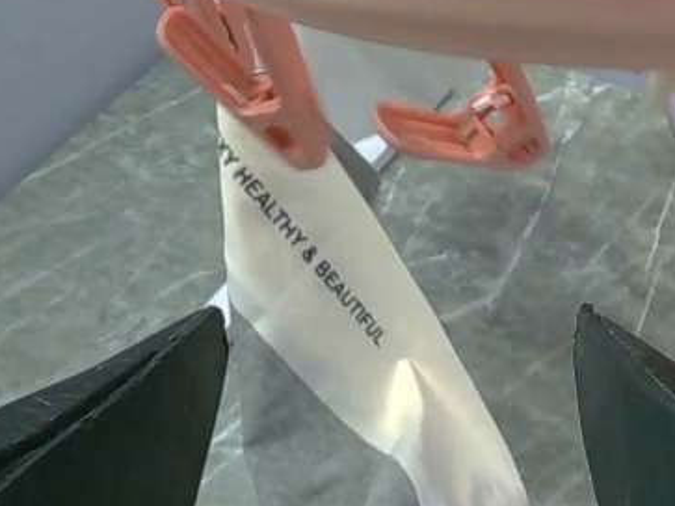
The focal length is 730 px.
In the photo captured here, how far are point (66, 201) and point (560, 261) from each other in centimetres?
46.8

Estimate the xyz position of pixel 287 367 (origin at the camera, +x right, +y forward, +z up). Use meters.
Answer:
(-0.019, 0.296, -0.045)

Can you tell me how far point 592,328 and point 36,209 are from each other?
69.0 cm

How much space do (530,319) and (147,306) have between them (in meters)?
0.317

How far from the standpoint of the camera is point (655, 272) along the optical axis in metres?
0.545

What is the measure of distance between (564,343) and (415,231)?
0.522ft

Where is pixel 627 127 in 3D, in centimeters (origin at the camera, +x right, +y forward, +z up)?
(26.2, 63.3, 11.3)

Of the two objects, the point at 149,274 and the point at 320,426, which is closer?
the point at 320,426

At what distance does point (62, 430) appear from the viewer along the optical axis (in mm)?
90

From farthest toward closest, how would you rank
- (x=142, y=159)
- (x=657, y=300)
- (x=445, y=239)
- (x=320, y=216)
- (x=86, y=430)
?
(x=142, y=159)
(x=445, y=239)
(x=657, y=300)
(x=320, y=216)
(x=86, y=430)

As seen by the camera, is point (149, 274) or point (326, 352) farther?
point (149, 274)

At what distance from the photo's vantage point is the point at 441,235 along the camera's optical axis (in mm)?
610

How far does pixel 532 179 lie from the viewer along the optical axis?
622mm

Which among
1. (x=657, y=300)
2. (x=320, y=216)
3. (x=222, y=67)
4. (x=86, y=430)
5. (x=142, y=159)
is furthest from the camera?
(x=142, y=159)

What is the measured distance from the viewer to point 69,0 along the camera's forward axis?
738mm

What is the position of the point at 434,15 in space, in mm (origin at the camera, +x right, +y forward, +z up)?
(17, 128, 42)

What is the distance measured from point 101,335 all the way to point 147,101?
0.282 meters

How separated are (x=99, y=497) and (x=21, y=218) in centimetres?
68.9

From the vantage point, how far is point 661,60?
4.59 inches

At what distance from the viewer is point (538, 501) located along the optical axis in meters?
0.470

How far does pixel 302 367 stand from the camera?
11.61 inches

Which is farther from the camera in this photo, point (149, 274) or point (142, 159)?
point (142, 159)

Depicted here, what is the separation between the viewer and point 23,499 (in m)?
0.080
